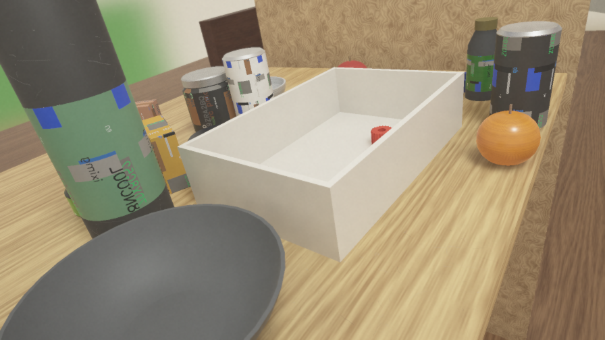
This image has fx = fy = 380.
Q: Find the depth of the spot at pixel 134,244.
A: 33.0 cm
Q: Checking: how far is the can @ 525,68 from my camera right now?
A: 43.5 cm
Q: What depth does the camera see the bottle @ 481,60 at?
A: 55.6 cm
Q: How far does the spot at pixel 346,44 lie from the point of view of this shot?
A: 93.8 cm
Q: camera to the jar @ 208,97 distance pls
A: 59.2 cm
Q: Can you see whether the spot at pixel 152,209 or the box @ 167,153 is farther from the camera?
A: the box @ 167,153
